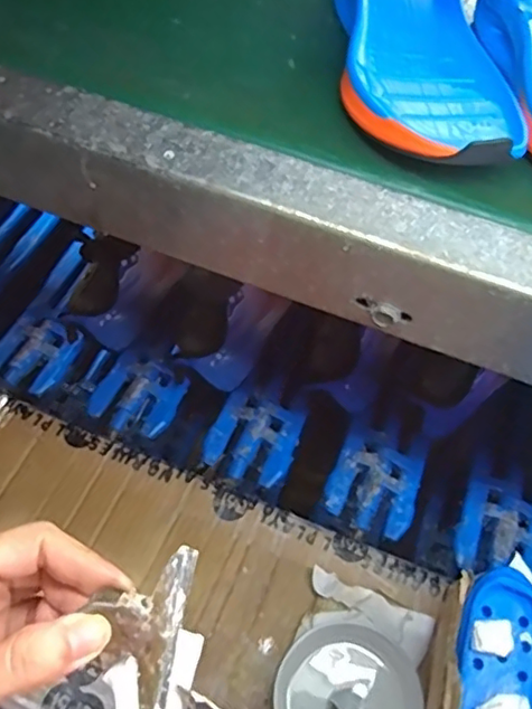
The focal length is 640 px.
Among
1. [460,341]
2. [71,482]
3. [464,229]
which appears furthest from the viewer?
[71,482]

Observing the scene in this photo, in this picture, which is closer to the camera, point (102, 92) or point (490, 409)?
point (102, 92)

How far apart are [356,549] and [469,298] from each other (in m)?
0.360

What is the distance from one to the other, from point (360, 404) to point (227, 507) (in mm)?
188

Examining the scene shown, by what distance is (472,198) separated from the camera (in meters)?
0.335

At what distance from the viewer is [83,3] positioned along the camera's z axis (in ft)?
1.343

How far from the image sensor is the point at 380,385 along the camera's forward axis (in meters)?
0.713

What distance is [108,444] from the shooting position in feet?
2.162

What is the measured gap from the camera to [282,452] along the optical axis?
0.702 metres

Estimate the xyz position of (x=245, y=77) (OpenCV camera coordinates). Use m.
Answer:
(-0.012, -0.170, 0.383)

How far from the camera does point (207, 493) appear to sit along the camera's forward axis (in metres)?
0.633

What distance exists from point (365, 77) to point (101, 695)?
0.521 m

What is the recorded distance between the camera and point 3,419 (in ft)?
2.189

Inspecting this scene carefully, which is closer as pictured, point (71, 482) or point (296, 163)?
point (296, 163)

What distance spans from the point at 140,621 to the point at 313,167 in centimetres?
23.5

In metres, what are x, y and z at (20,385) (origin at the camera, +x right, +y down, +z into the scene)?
(-0.282, 0.035, 0.747)

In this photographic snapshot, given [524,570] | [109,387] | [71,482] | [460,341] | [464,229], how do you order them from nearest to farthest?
[464,229] < [460,341] < [524,570] < [71,482] < [109,387]

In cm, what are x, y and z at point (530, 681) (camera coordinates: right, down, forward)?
(20.4, 25.2, 49.8)

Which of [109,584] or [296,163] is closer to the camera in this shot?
[109,584]

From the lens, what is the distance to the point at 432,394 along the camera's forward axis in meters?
0.662

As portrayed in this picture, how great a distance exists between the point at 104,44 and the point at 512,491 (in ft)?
1.902

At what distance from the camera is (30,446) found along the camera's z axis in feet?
2.146

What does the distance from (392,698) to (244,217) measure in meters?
0.397
